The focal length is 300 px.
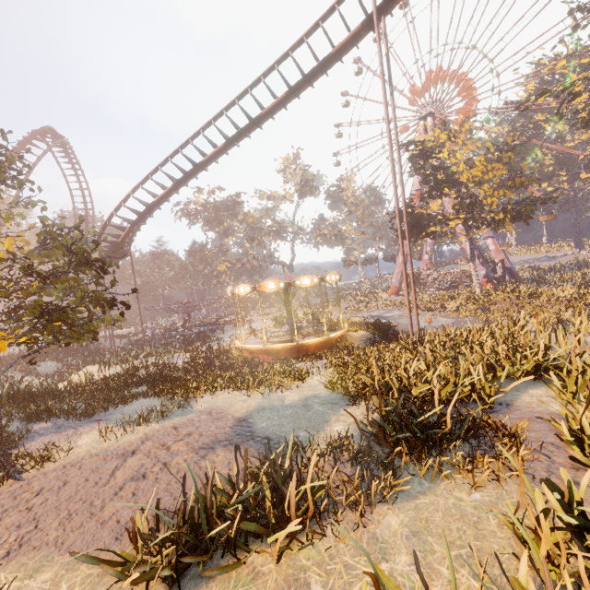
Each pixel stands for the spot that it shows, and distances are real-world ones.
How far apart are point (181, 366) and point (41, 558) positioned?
1553 centimetres

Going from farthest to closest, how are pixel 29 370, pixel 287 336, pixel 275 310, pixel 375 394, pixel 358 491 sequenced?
pixel 275 310, pixel 29 370, pixel 287 336, pixel 375 394, pixel 358 491

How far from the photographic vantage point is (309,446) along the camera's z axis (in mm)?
6254

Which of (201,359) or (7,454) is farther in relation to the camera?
(201,359)

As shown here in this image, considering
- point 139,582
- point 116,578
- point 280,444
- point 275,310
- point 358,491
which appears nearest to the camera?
point 139,582

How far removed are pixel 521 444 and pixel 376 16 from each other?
52.3ft

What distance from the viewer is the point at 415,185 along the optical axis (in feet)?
152

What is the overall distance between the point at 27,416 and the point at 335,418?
33.9 feet

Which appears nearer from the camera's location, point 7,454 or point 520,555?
point 520,555

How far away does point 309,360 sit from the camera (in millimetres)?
17062

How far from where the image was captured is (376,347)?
1662 centimetres

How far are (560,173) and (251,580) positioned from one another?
73290 millimetres

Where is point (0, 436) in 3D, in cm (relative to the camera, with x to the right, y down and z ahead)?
(-674, 324, 675)

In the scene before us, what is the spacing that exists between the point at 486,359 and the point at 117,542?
31.6 feet

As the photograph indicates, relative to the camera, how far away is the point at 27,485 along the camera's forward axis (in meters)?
6.51

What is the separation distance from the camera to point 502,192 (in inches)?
999

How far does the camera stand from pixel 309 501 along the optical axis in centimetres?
429

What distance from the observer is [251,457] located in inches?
255

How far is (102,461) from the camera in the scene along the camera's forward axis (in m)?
7.13

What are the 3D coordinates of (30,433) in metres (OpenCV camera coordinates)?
(-8.23, 4.32, 9.19)

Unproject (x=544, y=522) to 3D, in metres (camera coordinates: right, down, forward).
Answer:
(2.81, 2.56, 3.33)

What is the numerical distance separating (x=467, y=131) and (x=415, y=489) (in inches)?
1417

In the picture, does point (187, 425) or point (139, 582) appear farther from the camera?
point (187, 425)
